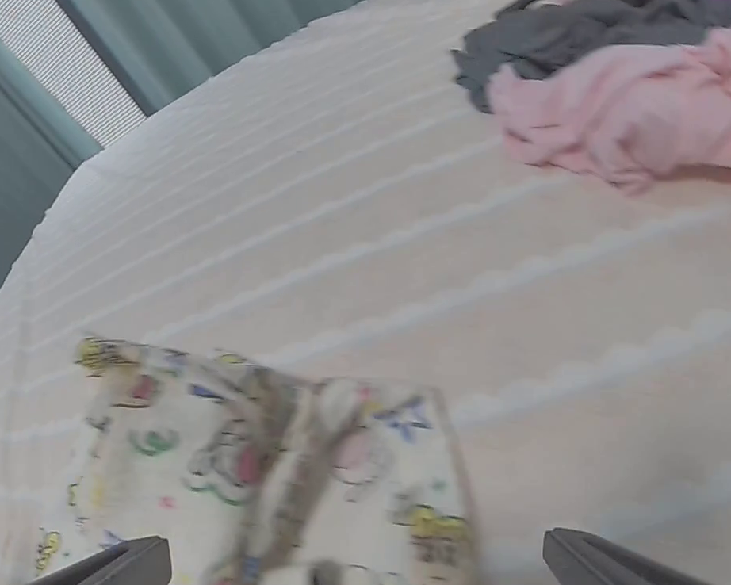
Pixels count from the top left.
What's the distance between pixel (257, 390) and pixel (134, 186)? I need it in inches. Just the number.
27.9
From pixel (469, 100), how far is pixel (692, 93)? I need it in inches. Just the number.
9.1
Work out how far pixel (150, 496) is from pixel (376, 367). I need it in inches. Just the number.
5.8
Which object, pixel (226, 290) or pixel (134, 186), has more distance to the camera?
pixel (134, 186)
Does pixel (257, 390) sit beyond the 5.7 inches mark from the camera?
yes
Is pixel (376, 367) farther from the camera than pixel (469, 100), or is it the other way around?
pixel (469, 100)
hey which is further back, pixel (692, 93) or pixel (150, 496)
pixel (692, 93)
